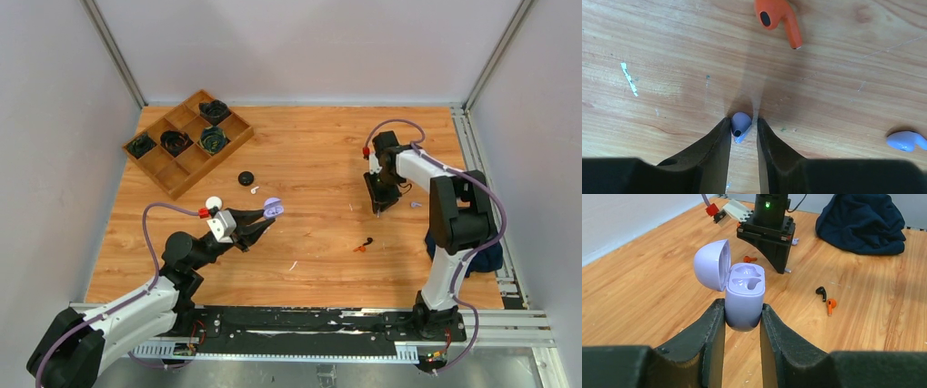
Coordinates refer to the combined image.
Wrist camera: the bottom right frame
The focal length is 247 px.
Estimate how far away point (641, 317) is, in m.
0.432
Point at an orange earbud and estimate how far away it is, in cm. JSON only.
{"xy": [830, 305], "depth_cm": 41.0}
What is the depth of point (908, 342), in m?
0.350
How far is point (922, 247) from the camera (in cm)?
54.1
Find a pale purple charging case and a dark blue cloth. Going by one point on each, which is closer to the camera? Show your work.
Pale purple charging case: pixel (745, 296), depth ≈ 11.9 cm
Dark blue cloth: pixel (863, 221), depth ≈ 53.2 cm
Depths: 11.9 < 53.2
Closer: pale purple charging case
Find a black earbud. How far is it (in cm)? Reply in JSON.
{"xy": [820, 291], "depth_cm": 44.2}
